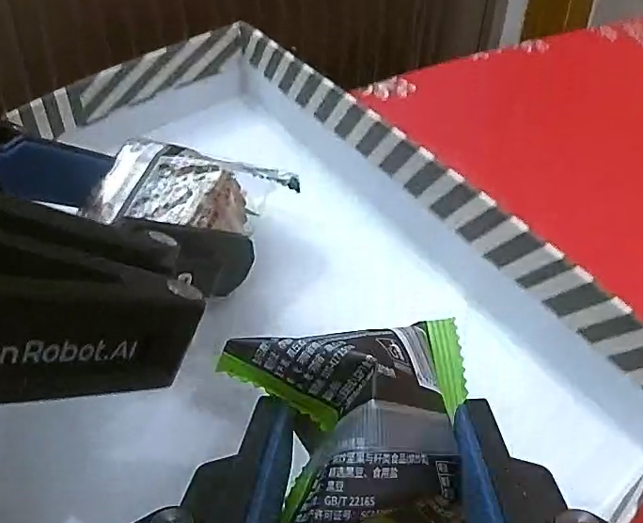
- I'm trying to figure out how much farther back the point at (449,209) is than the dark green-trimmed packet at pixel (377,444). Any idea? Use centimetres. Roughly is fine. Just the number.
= 7
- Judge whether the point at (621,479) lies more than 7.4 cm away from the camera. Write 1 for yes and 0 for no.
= 1
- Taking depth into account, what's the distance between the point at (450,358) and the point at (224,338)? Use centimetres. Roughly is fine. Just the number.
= 7
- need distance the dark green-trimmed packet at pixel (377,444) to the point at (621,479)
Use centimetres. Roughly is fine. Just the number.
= 8
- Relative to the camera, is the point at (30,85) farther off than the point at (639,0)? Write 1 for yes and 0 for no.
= 0
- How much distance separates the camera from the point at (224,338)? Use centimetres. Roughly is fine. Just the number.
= 17
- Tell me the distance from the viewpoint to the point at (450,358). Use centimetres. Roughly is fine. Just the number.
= 12
